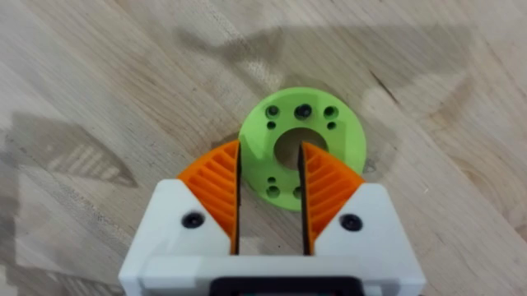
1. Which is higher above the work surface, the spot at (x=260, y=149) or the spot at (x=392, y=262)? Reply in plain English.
The one that's higher is the spot at (x=392, y=262).
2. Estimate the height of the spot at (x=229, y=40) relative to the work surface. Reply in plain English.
Measured up from the work surface, the spot at (x=229, y=40) is at 0.0 cm.
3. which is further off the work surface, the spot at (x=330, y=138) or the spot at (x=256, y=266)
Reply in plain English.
Of the spot at (x=330, y=138) and the spot at (x=256, y=266), the spot at (x=256, y=266) is higher.
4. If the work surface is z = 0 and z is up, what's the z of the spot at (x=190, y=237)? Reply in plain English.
Relative to the work surface, the height of the spot at (x=190, y=237) is 14.0 cm.
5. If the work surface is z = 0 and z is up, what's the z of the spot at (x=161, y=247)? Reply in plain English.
Relative to the work surface, the height of the spot at (x=161, y=247) is 14.4 cm.
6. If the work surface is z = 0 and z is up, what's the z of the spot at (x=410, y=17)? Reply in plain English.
Relative to the work surface, the height of the spot at (x=410, y=17) is 0.0 cm.
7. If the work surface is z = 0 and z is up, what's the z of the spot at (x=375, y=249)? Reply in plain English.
Relative to the work surface, the height of the spot at (x=375, y=249) is 14.3 cm.
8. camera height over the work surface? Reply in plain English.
The lens's height over the work surface is 21.9 cm.
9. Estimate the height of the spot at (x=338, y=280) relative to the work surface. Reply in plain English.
Measured up from the work surface, the spot at (x=338, y=280) is at 15.4 cm.
